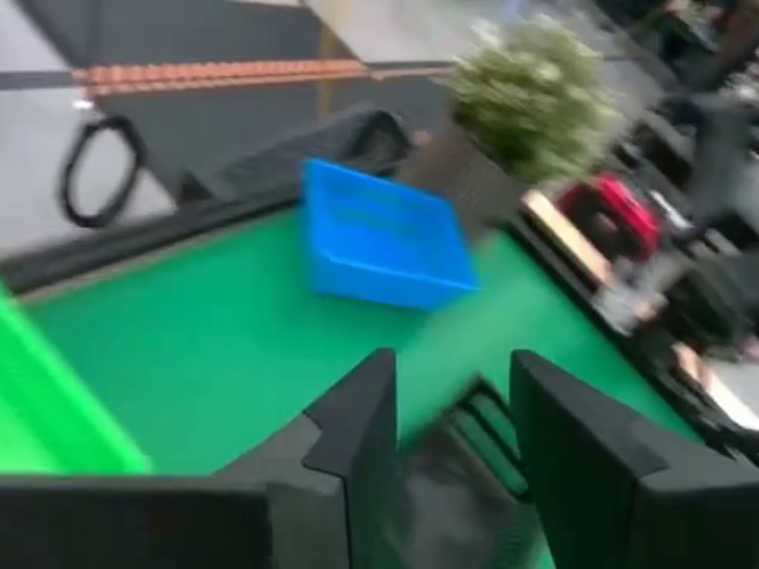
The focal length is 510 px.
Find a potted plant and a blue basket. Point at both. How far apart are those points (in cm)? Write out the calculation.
Potted plant: at (519, 141), depth ≈ 48.4 cm
Blue basket: at (389, 253), depth ≈ 51.0 cm
Offset in the image plane ≈ 16.2 cm
Depth offset = 51.0 − 48.4 = 2.6 cm
Distance = √(offset in the image plane² + depth offset²) = √(16.2² + 2.6²) = 16.4 cm
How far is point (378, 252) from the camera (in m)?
0.502
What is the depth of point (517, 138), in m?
0.483
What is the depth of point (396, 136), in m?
0.618
